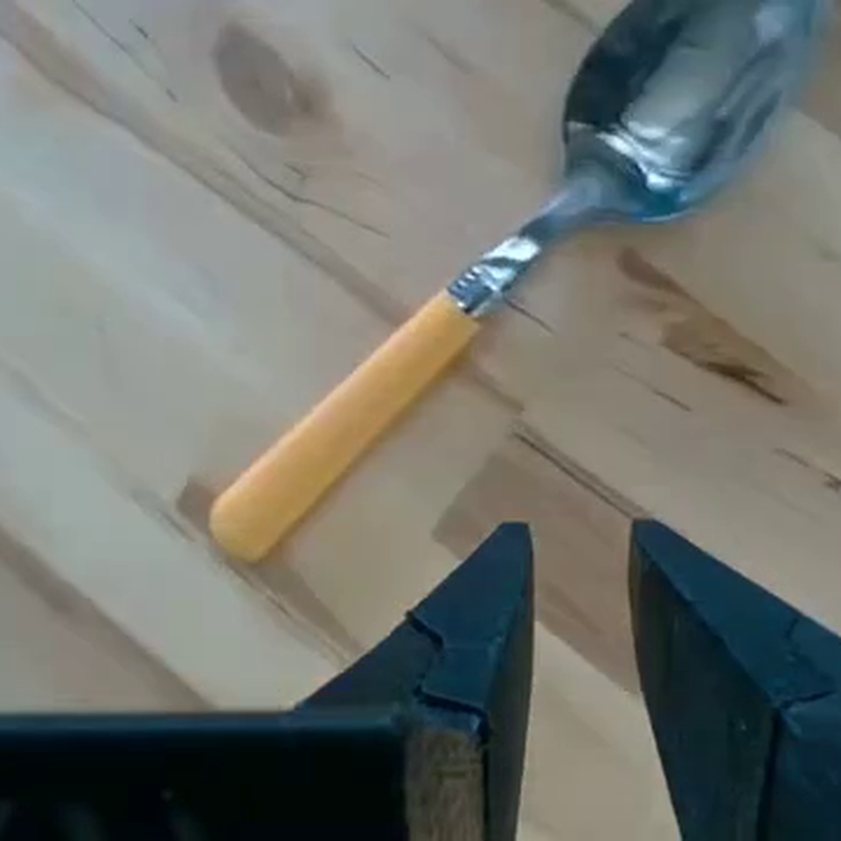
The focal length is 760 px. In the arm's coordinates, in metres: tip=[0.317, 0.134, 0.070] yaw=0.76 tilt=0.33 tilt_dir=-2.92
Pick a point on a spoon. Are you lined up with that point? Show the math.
Spoon: at (692, 73)
Spot straight below the gripper: (655, 442)
Gap right in the image ≈ 0.006 m
Gap up in the image ≈ 0.080 m
Image right, in the arm's axes = (cos(yaw), sin(yaw)) = (cos(0.76), sin(0.76)) = (0.725, 0.689)
Image up, in the arm's axes = (-sin(yaw), cos(yaw)) = (-0.689, 0.725)
Move = gap right · image right + gap up · image up = 0.006 · (0.725, 0.689) + 0.080 · (-0.689, 0.725) = (-0.051, 0.062) m
Target = tip + move = (0.317, 0.134) + (-0.051, 0.062) = (0.266, 0.196) m
Distance to move = √((-0.051)² + 0.062²) = 0.080 m
Lined up (within 0.02 m)? 0.080 ≥ 0.02, so no
